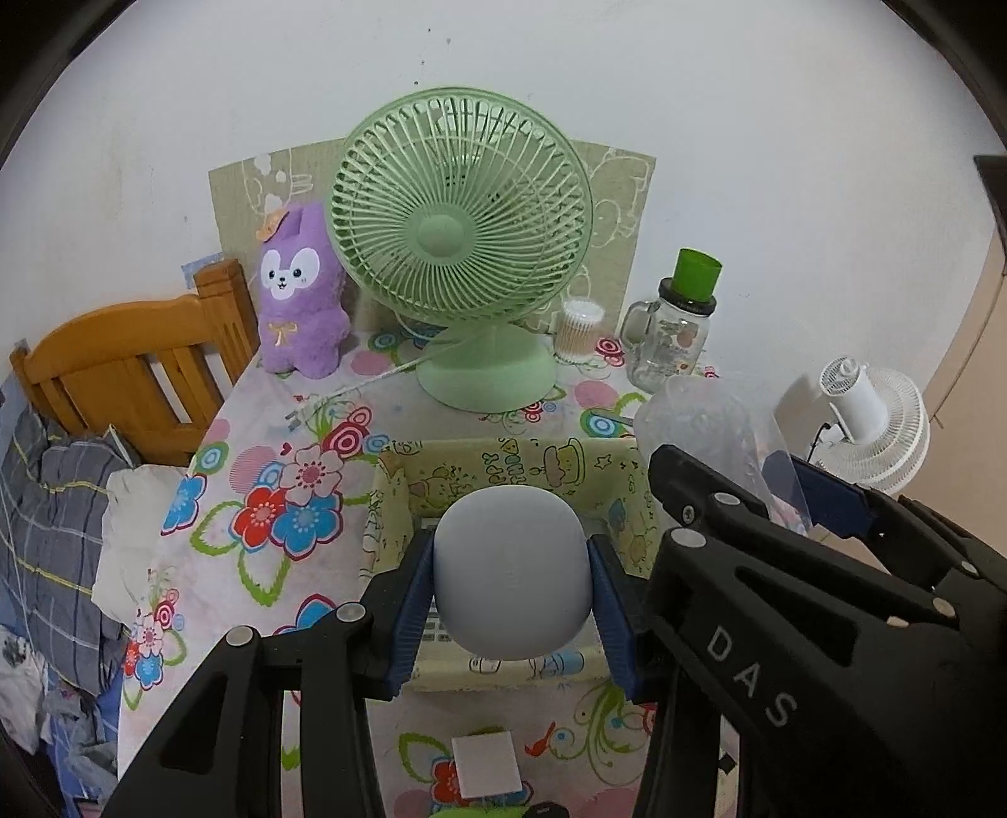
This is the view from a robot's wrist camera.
Q: the cotton swab jar, width
Measure in centimetres. Reply in plain English.
A: The width of the cotton swab jar is 5.4 centimetres.
Q: quick check: the purple plush or the green desk fan closer to cam? Reply in plain English.
A: Of the purple plush and the green desk fan, the shallower in depth is the green desk fan.
Q: closer to camera: the cotton swab jar or the yellow patterned box? Reply in plain English.
A: Between the cotton swab jar and the yellow patterned box, the one closer to the camera is the yellow patterned box.
Q: distance from the cotton swab jar at 578,330 to the green desk fan at 463,197? Measure in centimetres. Reply in plain English.
A: The 3D distance between the cotton swab jar at 578,330 and the green desk fan at 463,197 comes to 27.6 centimetres.
